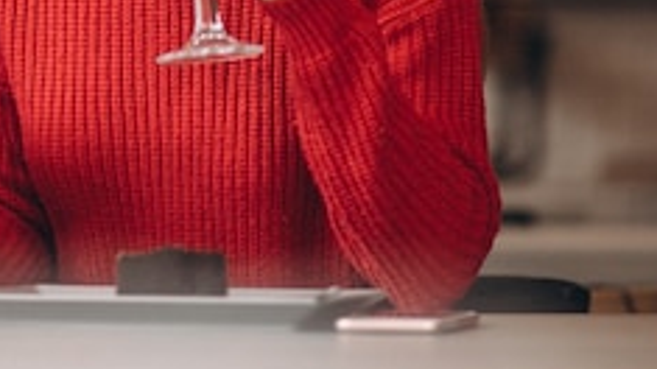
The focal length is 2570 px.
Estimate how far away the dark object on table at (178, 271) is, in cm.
196.0
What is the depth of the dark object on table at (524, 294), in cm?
239.3
